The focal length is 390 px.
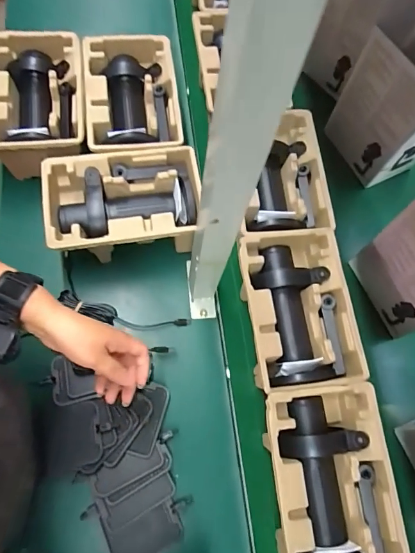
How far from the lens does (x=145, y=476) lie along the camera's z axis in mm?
539

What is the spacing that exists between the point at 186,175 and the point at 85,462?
0.433m

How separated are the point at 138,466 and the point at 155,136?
491mm

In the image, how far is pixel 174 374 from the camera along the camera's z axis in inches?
24.73

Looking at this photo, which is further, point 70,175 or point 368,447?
point 70,175

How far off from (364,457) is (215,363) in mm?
244

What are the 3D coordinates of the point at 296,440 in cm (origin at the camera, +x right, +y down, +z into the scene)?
(11.3, 20.9, 50.4)

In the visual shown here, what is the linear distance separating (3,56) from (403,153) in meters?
0.691

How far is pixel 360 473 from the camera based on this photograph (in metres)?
0.496

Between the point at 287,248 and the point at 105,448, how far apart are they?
0.394 meters

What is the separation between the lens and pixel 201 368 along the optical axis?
0.630 metres

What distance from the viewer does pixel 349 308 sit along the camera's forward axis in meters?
0.558

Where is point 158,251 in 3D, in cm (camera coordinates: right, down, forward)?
(-8.3, -4.3, 66.8)

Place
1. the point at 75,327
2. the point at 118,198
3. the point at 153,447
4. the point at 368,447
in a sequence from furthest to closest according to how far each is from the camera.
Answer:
the point at 118,198, the point at 153,447, the point at 368,447, the point at 75,327

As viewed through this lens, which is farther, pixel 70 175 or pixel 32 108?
pixel 32 108

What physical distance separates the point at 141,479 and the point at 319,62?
80.0cm

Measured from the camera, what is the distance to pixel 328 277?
57.5 centimetres

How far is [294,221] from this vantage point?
60.3 centimetres

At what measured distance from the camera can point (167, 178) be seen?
1.968 ft

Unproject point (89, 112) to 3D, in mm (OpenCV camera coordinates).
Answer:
(-184, -256, 619)

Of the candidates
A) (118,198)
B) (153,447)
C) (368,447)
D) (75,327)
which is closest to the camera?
(75,327)

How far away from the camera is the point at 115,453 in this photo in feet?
1.766
